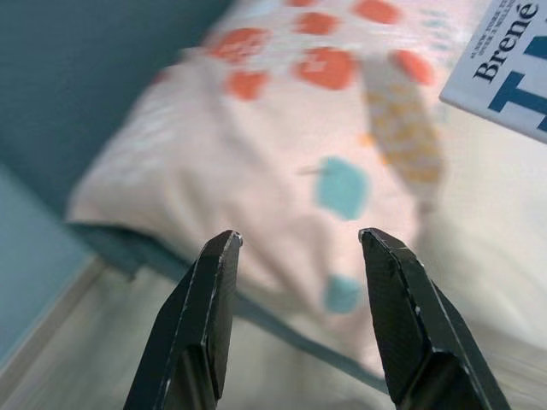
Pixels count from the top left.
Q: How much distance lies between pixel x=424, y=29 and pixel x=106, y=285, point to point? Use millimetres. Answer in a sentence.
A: A straight line from pixel x=424, y=29 to pixel x=106, y=285 would be 832 millimeters long.
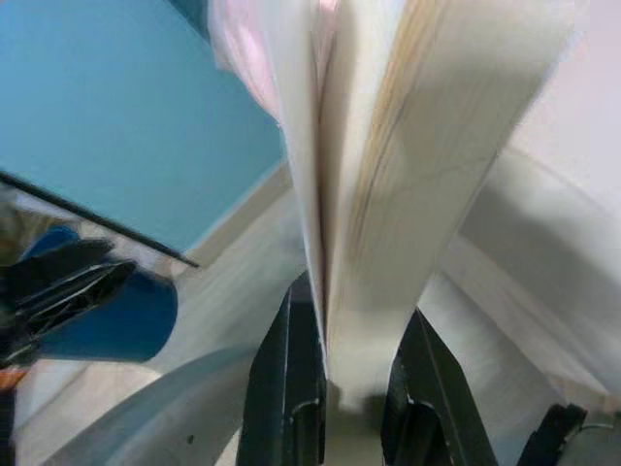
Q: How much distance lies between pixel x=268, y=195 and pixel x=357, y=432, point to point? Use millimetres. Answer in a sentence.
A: A straight line from pixel x=268, y=195 to pixel x=357, y=432 would be 869 millimeters long.
